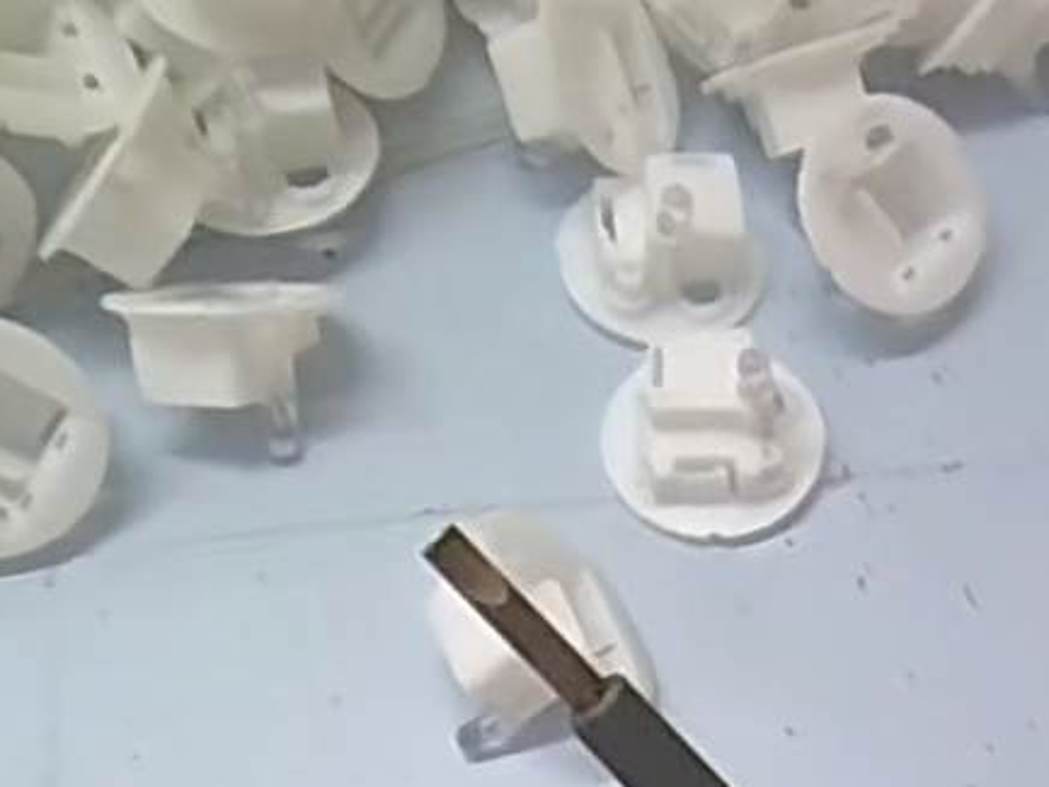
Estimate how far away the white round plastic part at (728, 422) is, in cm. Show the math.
Endpoints: (599, 437), (827, 437)
True size ≈ 3.3 cm
Size in pixels = 827 − 599 = 228 px
Focal length ≈ 1640 px
Depth = focal length × true size ÷ size in pixels = 1640 × 3.3 ÷ 228 = 23.7 cm
